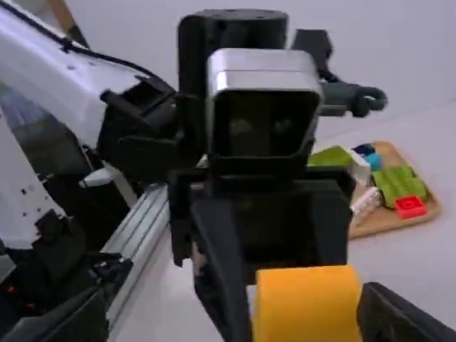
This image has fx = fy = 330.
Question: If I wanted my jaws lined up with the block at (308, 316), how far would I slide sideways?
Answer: Looks like 0.9 in right.

